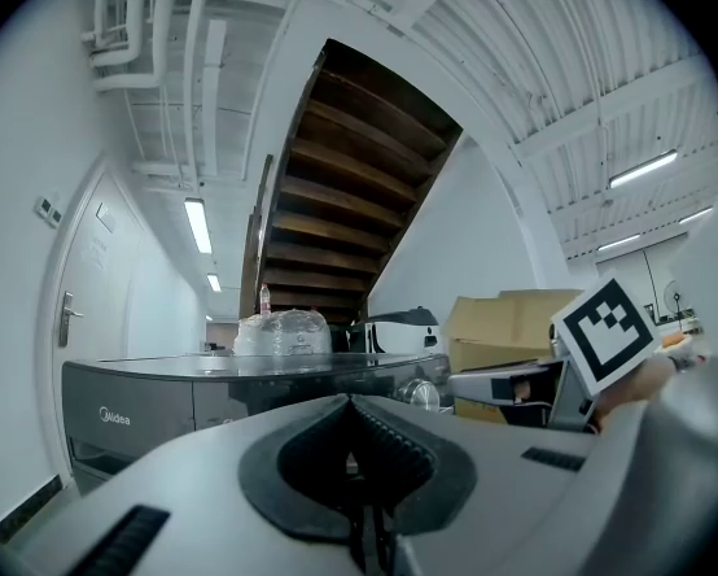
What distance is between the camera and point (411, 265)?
75.23 inches

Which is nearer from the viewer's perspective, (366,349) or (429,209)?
(366,349)

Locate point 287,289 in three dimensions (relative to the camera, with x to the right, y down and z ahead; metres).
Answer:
(-0.749, 0.015, 1.955)

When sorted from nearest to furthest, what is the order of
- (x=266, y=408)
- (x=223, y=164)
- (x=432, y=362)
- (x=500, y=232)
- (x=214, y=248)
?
(x=266, y=408)
(x=432, y=362)
(x=500, y=232)
(x=223, y=164)
(x=214, y=248)

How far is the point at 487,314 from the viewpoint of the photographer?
29.33 inches

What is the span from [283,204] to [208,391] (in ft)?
4.924

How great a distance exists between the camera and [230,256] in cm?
299.7

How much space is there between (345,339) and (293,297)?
0.706 metres

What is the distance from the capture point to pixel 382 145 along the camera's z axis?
1.272 m

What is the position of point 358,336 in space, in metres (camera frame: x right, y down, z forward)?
(-0.003, 0.384, 1.510)

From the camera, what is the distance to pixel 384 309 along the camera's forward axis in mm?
2206

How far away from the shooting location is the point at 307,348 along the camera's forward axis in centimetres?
100.6

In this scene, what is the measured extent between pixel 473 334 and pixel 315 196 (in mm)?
1327

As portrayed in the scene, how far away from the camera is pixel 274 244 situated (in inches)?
61.30

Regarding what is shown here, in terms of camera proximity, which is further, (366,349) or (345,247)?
(345,247)

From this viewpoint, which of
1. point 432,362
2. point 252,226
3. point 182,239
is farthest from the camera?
point 182,239

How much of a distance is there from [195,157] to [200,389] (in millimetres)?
1889

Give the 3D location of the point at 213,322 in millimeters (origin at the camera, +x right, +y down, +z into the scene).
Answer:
(-3305, 749, 3723)

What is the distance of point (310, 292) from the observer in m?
2.115

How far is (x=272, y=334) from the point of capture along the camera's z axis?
983 mm

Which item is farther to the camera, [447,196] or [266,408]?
[447,196]

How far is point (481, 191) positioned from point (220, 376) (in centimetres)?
183.2

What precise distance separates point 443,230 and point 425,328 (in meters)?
0.891
